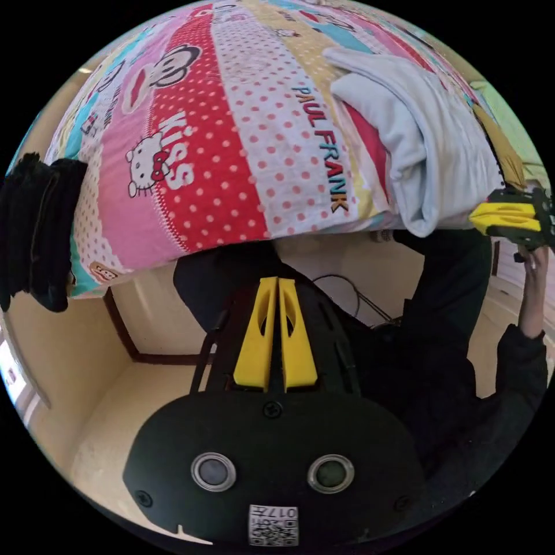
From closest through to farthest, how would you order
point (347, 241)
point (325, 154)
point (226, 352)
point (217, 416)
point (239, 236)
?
1. point (217, 416)
2. point (226, 352)
3. point (325, 154)
4. point (239, 236)
5. point (347, 241)

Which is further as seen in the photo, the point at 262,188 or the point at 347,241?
the point at 347,241

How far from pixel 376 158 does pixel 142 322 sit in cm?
127.8

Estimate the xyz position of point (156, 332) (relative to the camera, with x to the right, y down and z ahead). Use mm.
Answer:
(-796, 314, 845)

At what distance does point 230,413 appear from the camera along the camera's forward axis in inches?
1.70

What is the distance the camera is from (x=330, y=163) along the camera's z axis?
0.445 ft

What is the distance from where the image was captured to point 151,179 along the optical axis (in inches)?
4.89

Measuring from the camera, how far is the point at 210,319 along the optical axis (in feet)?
0.634

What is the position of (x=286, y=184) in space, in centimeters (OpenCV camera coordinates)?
(0.7, -10.0, 14.7)

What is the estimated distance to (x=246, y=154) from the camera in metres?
0.129

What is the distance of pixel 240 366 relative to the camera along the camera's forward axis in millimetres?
65

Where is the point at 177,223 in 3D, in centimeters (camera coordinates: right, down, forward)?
(-11.4, -6.7, 15.2)

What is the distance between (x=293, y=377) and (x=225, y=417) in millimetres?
32

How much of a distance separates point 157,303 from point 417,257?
1584mm

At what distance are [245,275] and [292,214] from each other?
9.1cm

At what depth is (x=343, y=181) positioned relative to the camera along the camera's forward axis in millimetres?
145

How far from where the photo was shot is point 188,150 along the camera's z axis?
0.119m

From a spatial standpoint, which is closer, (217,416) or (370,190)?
(217,416)

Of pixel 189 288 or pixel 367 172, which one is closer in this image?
pixel 367 172

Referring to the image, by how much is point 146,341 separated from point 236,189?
4.120 ft

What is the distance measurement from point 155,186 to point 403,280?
115.6cm

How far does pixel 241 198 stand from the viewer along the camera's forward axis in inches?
5.92

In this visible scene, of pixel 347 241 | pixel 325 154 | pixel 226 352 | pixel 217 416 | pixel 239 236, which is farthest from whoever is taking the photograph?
pixel 347 241
